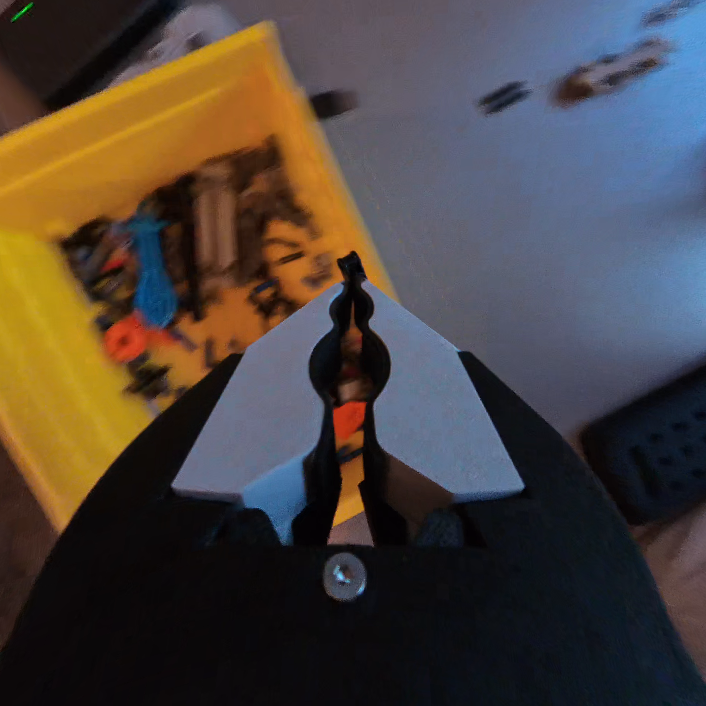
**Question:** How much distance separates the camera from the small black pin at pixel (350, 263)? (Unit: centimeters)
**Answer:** 14.7 cm

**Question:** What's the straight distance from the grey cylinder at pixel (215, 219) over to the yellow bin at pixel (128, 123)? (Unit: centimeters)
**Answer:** 8.4 cm

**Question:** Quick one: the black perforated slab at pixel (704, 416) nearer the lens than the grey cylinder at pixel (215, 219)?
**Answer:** no

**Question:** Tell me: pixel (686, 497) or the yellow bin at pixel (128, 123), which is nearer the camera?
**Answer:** the yellow bin at pixel (128, 123)

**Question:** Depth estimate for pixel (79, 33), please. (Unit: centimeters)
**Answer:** 23.4 cm

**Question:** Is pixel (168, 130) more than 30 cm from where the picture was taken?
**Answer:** no

